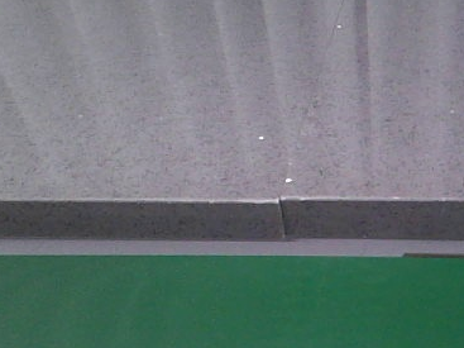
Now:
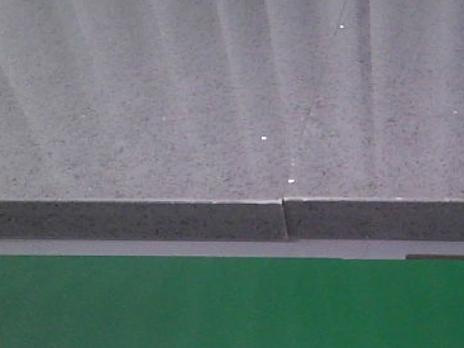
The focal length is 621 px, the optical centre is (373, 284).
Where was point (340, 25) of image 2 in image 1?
[338, 25]
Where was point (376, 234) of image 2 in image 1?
[373, 234]
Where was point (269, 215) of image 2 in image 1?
[267, 215]
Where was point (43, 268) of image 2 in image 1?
[41, 268]
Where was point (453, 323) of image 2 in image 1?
[450, 322]
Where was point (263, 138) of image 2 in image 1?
[261, 138]
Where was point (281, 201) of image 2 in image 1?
[278, 201]
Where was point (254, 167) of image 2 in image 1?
[252, 167]
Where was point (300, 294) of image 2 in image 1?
[297, 293]
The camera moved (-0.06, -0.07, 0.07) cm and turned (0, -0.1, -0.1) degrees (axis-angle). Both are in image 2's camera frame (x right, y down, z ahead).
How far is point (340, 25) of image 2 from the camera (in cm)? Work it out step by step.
Same point in image 1: (338, 25)
Lens distortion: small
Corrected for the turn = (338, 25) rotated by (0, 0.1, 0.1) degrees = (340, 25)
Disparity in x = 340 − 340 = 0 px, too small to triangulate
Depth ≈ 85.3 cm
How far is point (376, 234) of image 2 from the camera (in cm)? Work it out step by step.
Same point in image 1: (373, 234)
Lens distortion: small
Corrected for the turn = (373, 234) rotated by (0, 0.1, 0.1) degrees = (374, 234)
Disparity in x = 374 − 376 = -2 px, too small to triangulate
Depth ≈ 52.8 cm
